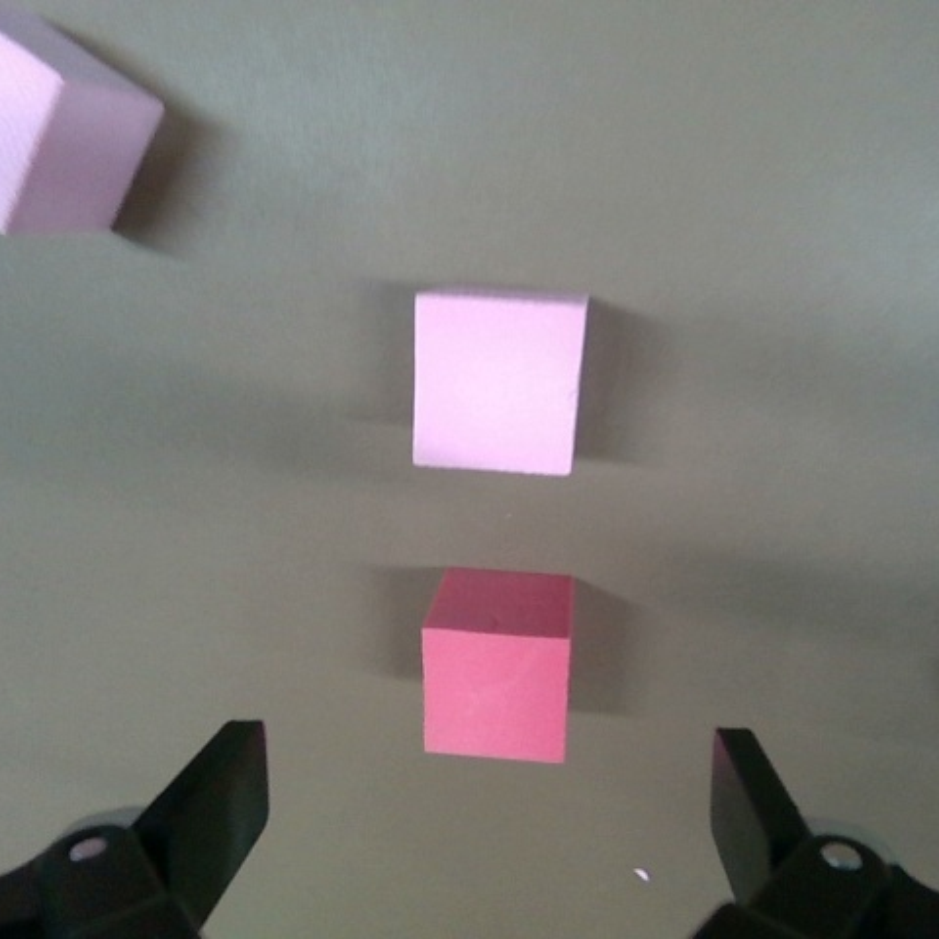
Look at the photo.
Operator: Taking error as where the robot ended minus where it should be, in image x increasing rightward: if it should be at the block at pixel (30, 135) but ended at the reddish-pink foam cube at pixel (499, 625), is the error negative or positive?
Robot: positive
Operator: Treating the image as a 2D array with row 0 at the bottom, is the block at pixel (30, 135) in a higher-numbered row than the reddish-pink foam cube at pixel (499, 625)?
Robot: yes
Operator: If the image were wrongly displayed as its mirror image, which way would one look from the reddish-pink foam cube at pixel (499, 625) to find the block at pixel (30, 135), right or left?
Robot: right
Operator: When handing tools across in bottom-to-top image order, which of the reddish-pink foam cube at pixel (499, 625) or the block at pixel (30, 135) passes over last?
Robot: the block
